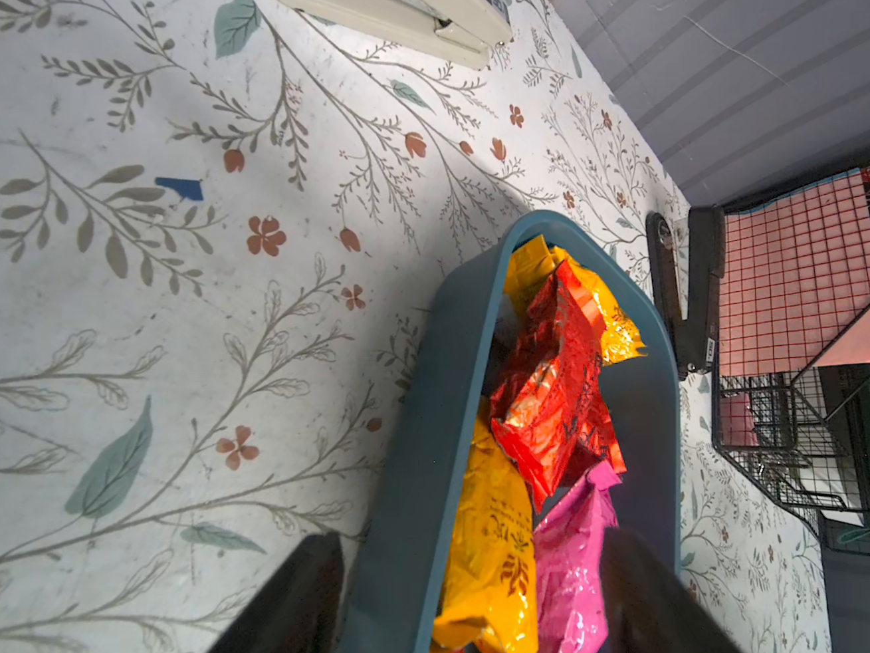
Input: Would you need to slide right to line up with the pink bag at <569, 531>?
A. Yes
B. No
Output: A
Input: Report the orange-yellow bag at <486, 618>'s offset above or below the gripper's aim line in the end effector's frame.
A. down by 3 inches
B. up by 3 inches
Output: A
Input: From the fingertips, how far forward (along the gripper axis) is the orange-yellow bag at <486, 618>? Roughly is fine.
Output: 1 inch
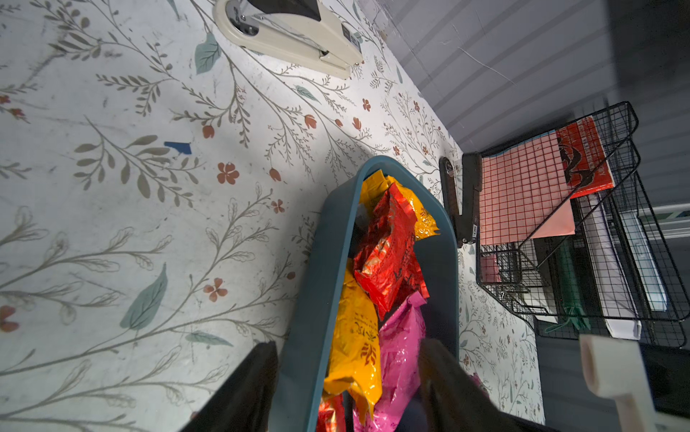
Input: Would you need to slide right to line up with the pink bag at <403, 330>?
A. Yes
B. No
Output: A
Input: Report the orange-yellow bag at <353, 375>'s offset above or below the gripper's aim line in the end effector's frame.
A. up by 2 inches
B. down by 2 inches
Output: B
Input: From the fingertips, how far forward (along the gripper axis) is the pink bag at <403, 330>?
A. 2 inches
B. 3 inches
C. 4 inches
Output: B
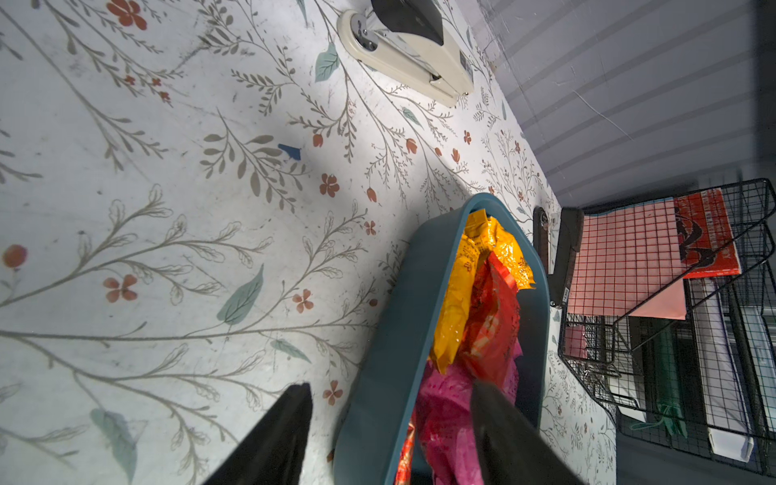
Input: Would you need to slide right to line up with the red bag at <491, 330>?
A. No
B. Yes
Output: B
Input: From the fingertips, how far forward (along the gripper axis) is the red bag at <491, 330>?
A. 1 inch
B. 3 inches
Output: B
